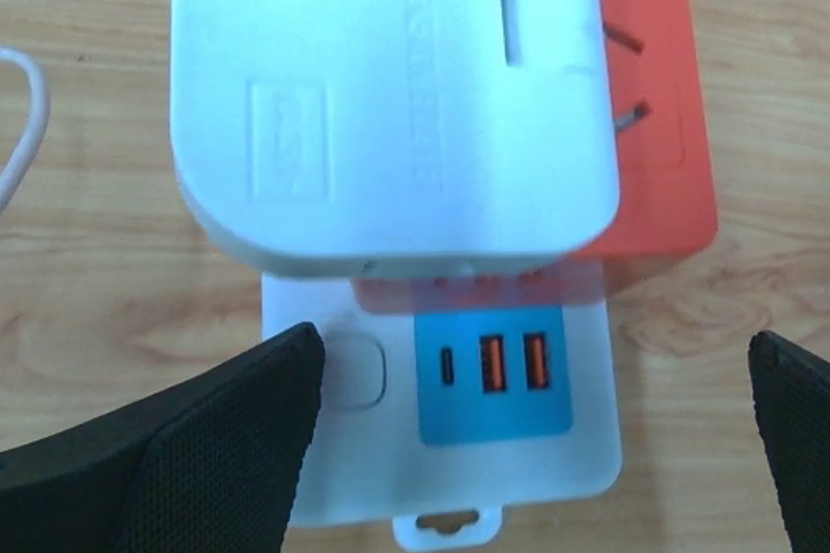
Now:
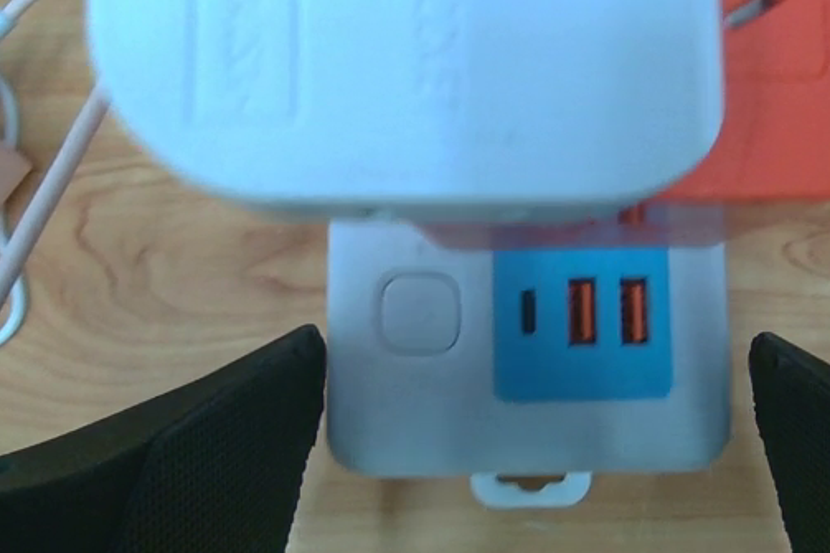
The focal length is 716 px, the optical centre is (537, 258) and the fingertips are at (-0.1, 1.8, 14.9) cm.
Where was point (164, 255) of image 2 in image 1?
[36, 323]
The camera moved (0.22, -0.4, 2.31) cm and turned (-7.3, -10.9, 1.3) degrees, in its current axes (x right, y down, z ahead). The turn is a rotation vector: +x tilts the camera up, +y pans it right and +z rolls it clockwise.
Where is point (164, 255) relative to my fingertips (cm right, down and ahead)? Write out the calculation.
Same point in image 1: (36, 323)
Lens distortion: small
Without the rotation = (36, 323) rotated by (7.3, 10.9, -1.3) degrees = (219, 238)
Shift in x = 219 − 164 = 55 px
Pixels from centre = 219 − 537 = -318 px
Depth = (focal length × move right − pixels from centre × move ahead) / shift = (716 × 0.22 − (-318) × 2.31) / 55 = (157.52 − (-734.58)) / 55 = 892.1 / 55 = 16.2 cm
Right of the camera = (x − centre x) × depth / focal length = (164 − 537) × 16.2 / 716 = -8.4 cm
Down from the camera = (y − centre y) × depth / focal length = (255 − 258) × 16.2 / 716 = -0.1 cm
From the fingertips = (right, down, depth) − fingertips = (-8.4, -0.1, 16.2) − (-0.1, 1.8, 14.9) = (-8.3, -1.9, 1.3) cm
Between the fingers? no
